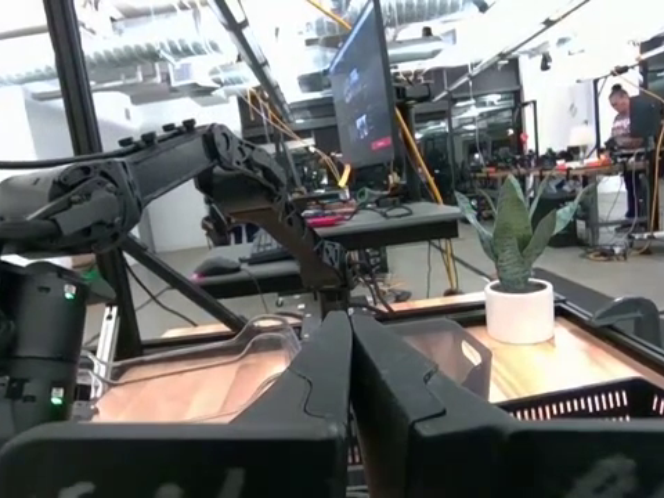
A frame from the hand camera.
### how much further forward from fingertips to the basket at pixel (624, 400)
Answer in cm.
Approximately 24.6 centimeters.

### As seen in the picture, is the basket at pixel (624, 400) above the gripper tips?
No.

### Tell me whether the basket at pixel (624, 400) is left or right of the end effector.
Right.

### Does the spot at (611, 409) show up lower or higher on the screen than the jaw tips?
Lower.

